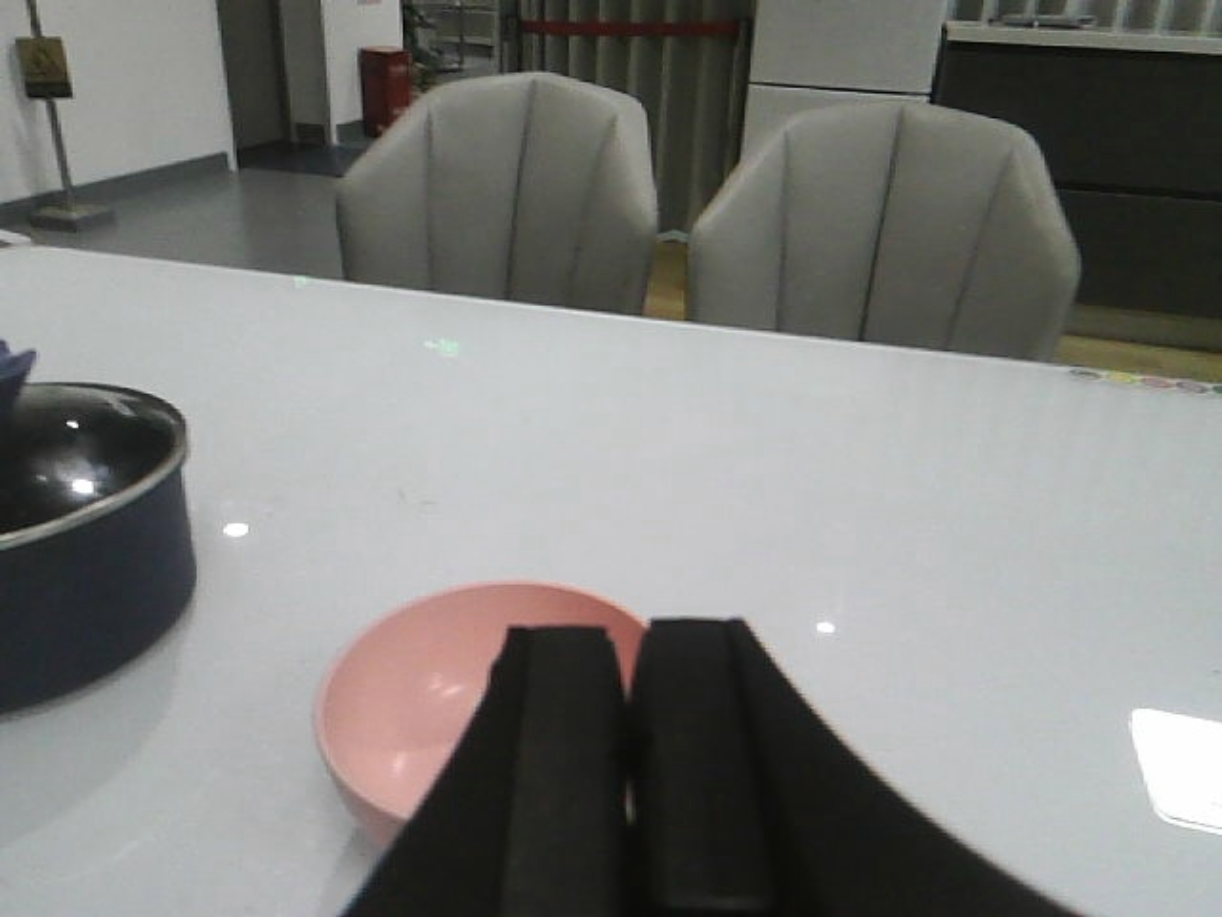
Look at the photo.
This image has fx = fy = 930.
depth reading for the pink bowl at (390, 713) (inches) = 14.9
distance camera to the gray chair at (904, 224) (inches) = 47.4
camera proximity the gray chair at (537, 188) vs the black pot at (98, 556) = black pot
